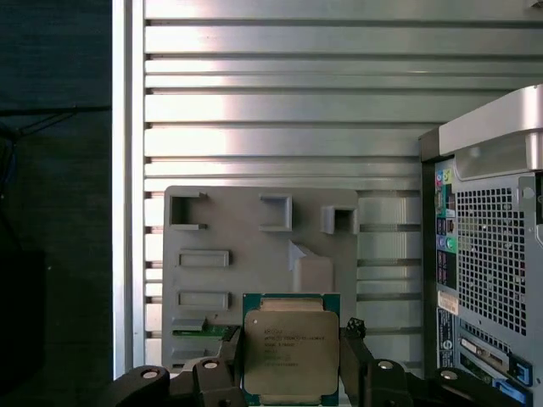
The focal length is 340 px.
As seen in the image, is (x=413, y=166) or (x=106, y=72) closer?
(x=413, y=166)

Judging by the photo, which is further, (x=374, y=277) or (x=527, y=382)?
(x=374, y=277)

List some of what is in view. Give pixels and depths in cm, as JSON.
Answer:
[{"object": "grey fixture", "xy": [221, 220], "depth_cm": 37.7}]

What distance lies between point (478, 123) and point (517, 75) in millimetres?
192

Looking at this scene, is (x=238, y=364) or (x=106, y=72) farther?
(x=106, y=72)

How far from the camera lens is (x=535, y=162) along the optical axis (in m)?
0.23

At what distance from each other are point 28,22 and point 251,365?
1.57m

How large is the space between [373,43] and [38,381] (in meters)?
1.50

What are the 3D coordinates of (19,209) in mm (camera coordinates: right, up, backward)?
(-909, -6, -1202)

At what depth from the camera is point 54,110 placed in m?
1.04

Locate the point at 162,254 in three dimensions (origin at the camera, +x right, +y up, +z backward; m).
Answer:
(-0.121, -0.052, -0.375)

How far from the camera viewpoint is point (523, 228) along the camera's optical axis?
0.795 ft

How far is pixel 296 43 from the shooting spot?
385 mm

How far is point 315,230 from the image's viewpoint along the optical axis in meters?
0.38

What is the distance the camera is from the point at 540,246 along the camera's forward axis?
228 mm

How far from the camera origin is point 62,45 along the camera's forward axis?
1213 mm

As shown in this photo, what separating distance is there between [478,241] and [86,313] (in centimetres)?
128.3

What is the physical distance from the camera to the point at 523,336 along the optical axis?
245mm
